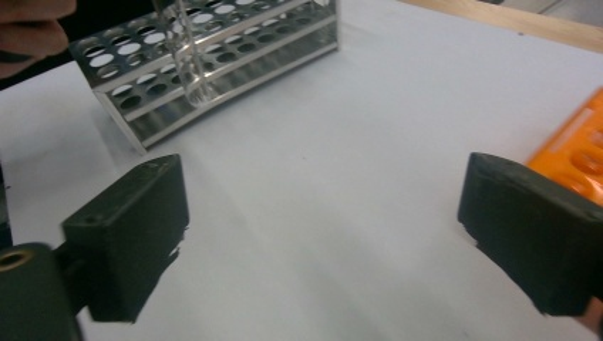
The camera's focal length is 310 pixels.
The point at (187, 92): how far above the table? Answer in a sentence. The point at (187, 92) is 3.4 centimetres above the table.
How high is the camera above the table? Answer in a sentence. The camera is 18.0 centimetres above the table.
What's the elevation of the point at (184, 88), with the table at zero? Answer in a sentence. The point at (184, 88) is 4.0 centimetres above the table.
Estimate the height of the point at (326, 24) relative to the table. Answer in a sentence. The point at (326, 24) is 3.3 centimetres above the table.
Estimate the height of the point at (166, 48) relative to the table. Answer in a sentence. Measured up from the table, the point at (166, 48) is at 7.1 centimetres.
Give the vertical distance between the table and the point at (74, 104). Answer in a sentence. Relative to the table, the height of the point at (74, 104) is 0.0 centimetres.
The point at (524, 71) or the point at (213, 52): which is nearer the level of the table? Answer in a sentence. The one that's lower is the point at (524, 71).
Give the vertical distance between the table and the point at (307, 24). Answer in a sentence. The point at (307, 24) is 4.2 centimetres above the table.
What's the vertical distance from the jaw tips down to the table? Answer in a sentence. To bring its tips level with the table, the hand must descend 8.9 centimetres.
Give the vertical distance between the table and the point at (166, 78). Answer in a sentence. Relative to the table, the height of the point at (166, 78) is 4.4 centimetres.
